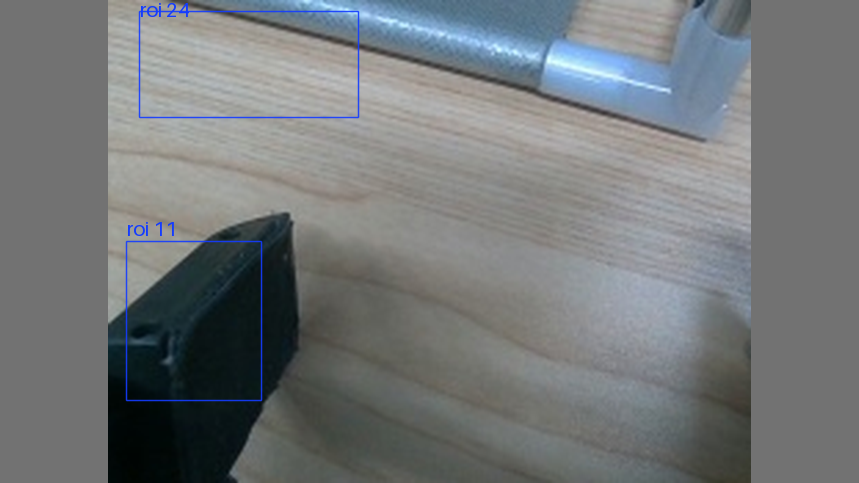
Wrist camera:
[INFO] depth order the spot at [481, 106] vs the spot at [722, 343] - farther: the spot at [481, 106]
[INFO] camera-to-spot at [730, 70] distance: 10.1 cm
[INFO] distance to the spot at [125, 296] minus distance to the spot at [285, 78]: -2.2 cm
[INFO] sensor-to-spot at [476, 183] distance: 11.7 cm
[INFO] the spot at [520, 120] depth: 12.3 cm
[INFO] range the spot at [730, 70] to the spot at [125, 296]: 11.4 cm
